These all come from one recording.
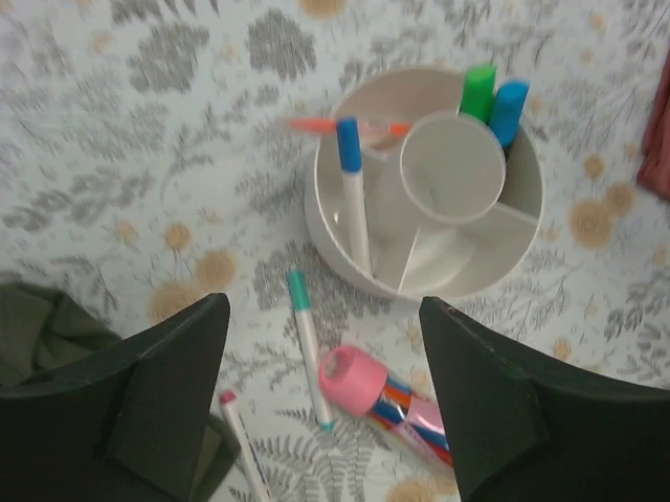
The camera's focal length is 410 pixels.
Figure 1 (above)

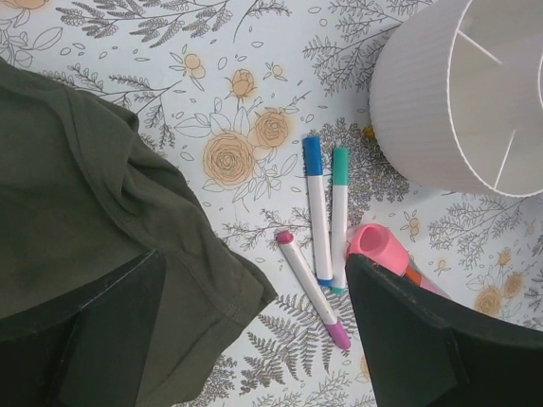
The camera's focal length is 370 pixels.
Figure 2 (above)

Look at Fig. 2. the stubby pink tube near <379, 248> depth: 11.4 in.
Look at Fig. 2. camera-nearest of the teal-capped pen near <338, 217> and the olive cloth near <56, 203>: The olive cloth.
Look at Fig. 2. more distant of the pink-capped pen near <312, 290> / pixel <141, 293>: The pink-capped pen near <312, 290>.
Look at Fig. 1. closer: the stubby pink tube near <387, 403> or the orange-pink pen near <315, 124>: The orange-pink pen.
